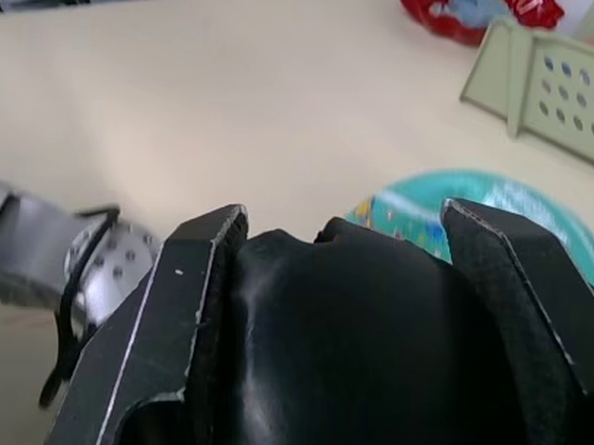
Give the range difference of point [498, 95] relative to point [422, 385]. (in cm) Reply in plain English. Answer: 52.6cm, approximately.
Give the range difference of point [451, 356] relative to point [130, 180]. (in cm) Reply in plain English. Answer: -42.8cm, approximately.
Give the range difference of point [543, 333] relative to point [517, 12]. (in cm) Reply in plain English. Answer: -74.0cm, approximately.
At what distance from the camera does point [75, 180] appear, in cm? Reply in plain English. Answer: It's about 49.6cm away.
